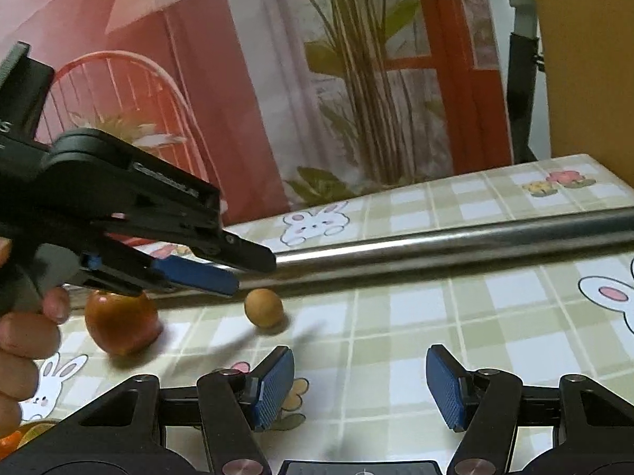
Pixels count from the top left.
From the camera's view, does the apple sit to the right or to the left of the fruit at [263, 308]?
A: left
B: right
A
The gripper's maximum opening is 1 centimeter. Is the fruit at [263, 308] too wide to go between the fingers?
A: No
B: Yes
B
